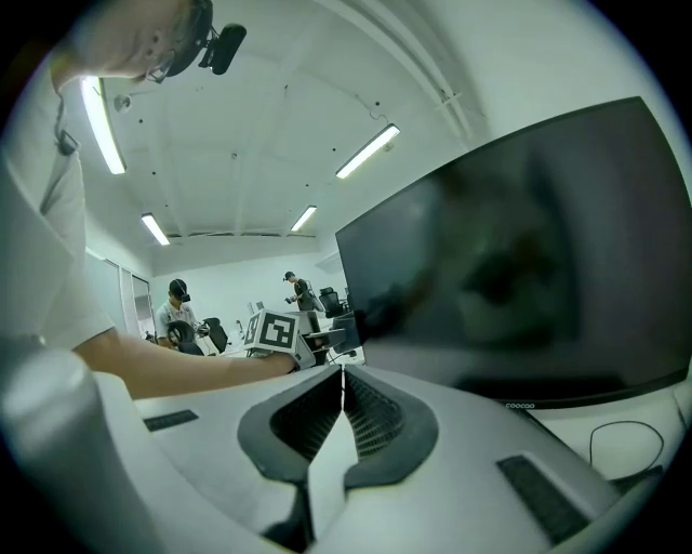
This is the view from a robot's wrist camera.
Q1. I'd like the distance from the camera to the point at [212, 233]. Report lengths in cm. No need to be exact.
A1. Relative to the camera, the point at [212, 233] sits at a depth of 355 centimetres.

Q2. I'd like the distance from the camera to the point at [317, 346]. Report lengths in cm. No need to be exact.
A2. Relative to the camera, the point at [317, 346] sits at a depth of 28 centimetres.

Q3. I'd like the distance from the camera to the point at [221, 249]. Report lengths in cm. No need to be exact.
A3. Relative to the camera, the point at [221, 249] sits at a depth of 381 centimetres.

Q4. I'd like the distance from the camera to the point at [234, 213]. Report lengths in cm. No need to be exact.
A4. Relative to the camera, the point at [234, 213] sits at a depth of 331 centimetres.

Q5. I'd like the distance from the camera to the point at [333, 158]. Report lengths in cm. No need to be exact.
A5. Relative to the camera, the point at [333, 158] sits at a depth of 257 centimetres.

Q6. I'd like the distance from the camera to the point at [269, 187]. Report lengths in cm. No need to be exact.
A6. Relative to the camera, the point at [269, 187] sits at a depth of 292 centimetres.

